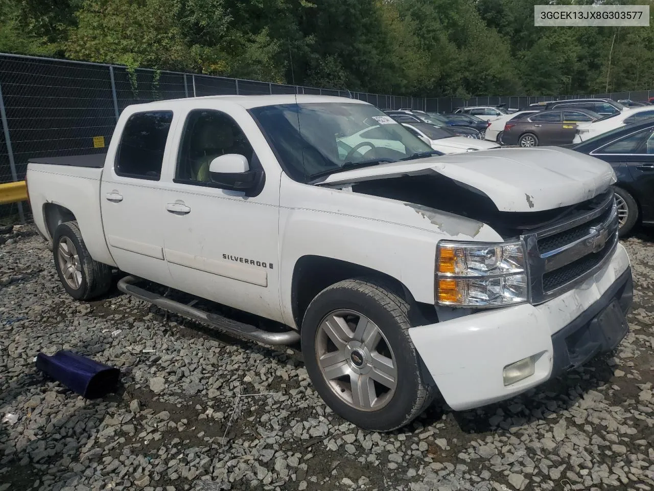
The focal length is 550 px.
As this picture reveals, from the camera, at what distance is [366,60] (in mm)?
41562

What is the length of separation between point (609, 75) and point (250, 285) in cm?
7740

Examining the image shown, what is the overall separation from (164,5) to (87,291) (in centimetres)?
1639

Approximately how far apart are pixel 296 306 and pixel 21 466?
5.86 ft

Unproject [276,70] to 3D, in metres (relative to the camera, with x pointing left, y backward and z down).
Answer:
(2.38, -26.12, -8.24)

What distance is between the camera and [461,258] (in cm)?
270

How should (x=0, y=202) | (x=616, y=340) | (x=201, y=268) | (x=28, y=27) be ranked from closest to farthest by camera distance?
(x=616, y=340)
(x=201, y=268)
(x=0, y=202)
(x=28, y=27)

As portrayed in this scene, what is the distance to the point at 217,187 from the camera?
151 inches

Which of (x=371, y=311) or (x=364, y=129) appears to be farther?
(x=364, y=129)

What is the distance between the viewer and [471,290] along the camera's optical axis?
271 cm

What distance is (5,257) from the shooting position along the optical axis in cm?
757

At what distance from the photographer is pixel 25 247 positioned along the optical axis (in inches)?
323

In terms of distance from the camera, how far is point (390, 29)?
4784 centimetres

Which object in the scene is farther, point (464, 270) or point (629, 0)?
point (629, 0)

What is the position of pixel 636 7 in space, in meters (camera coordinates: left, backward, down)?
(-33.32, -59.56, -25.61)

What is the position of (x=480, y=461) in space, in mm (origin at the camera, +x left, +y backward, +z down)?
(-816, -2949, 1151)

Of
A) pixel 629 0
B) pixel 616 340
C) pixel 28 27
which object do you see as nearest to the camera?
pixel 616 340

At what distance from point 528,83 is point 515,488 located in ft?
244

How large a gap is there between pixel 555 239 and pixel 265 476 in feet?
6.52

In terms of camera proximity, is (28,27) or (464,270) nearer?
(464,270)

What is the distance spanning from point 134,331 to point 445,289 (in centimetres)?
314

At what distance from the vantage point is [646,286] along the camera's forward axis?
5.45 m

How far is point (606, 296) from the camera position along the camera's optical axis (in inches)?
128
